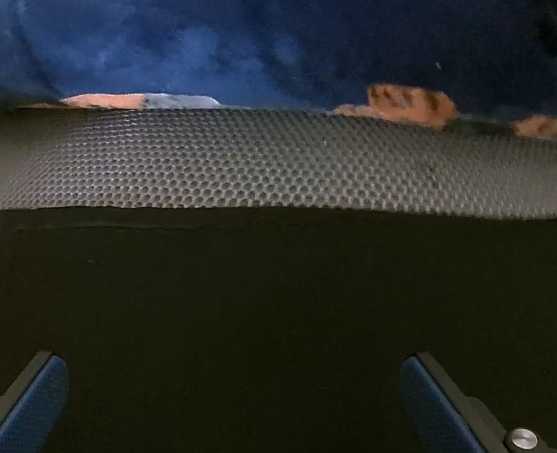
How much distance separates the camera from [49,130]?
25.1cm

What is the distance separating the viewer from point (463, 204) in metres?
0.198

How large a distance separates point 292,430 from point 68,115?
259 millimetres

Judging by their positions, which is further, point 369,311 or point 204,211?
point 204,211

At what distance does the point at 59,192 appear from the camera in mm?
211

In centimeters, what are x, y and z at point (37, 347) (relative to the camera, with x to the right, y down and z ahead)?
(-10.8, 5.5, 15.0)

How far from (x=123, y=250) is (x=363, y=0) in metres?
0.178

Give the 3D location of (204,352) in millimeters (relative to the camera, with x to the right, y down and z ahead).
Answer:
(-29, 50, 151)

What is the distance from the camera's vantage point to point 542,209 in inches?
7.67

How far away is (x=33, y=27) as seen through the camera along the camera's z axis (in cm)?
19.9

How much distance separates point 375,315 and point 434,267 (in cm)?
3.9

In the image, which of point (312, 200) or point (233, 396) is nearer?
point (233, 396)

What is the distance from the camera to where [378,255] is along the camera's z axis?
0.585 feet

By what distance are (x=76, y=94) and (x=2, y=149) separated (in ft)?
0.267

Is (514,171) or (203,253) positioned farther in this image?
(514,171)

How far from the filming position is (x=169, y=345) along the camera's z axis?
0.502 feet

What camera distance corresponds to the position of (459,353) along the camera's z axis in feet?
0.485

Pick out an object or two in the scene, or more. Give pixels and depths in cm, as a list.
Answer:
- grey dimpled mat (236, 164): 21.9 cm
- black pants (300, 292): 16.8 cm
- blue patterned garment (268, 22): 19.1 cm
